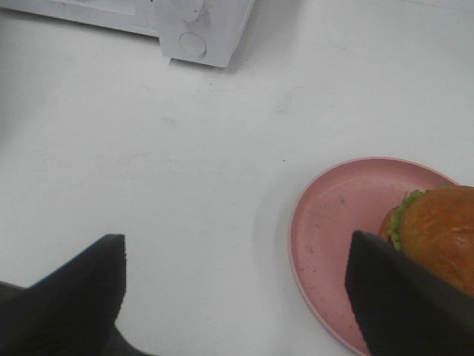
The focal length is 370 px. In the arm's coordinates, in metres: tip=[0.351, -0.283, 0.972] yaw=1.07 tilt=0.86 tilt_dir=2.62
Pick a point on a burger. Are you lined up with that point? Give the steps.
Burger: at (441, 233)
Going straight down, the gripper lands at: (225, 327)
Offset right in the image ≈ 0.162 m
Offset up in the image ≈ 0.058 m
Image right, in the arm's axes = (cos(yaw), sin(yaw)) = (cos(1.07), sin(1.07)) = (0.480, 0.877)
Image up, in the arm's axes = (-sin(yaw), cos(yaw)) = (-0.877, 0.480)
Move = offset right · image right + offset up · image up = 0.162 · (0.480, 0.877) + 0.058 · (-0.877, 0.480) = (0.027, 0.170) m
Goal = tip + move = (0.351, -0.283) + (0.027, 0.170) = (0.378, -0.113) m
Length of the move = √(0.027² + 0.170²) = 0.172 m
Lined up (within 0.02 m)? 0.172 ≥ 0.02, so no
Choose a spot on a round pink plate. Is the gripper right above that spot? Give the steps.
Round pink plate: at (333, 223)
Going straight down, the gripper lands at: (225, 327)
Offset right in the image ≈ 0.110 m
Offset up in the image ≈ 0.097 m
Image right, in the arm's axes = (cos(yaw), sin(yaw)) = (cos(1.07), sin(1.07)) = (0.480, 0.877)
Image up, in the arm's axes = (-sin(yaw), cos(yaw)) = (-0.877, 0.480)
Move = offset right · image right + offset up · image up = 0.110 · (0.480, 0.877) + 0.097 · (-0.877, 0.480) = (-0.032, 0.143) m
Goal = tip + move = (0.351, -0.283) + (-0.032, 0.143) = (0.319, -0.140) m
Length of the move = √((-0.032)² + 0.143²) = 0.147 m
Lined up (within 0.02 m)? 0.147 ≥ 0.02, so no
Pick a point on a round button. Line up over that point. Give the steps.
Round button: at (193, 44)
Going straight down, the gripper lands at: (225, 327)
Offset right in the image ≈ -0.044 m
Offset up in the image ≈ 0.330 m
Image right, in the arm's axes = (cos(yaw), sin(yaw)) = (cos(1.07), sin(1.07)) = (0.480, 0.877)
Image up, in the arm's axes = (-sin(yaw), cos(yaw)) = (-0.877, 0.480)
Move = offset right · image right + offset up · image up = -0.044 · (0.480, 0.877) + 0.330 · (-0.877, 0.480) = (-0.311, 0.120) m
Goal = tip + move = (0.351, -0.283) + (-0.311, 0.120) = (0.040, -0.163) m
Length of the move = √((-0.311)² + 0.120²) = 0.333 m
Lined up already (within 0.02 m)? 0.333 ≥ 0.02, so no
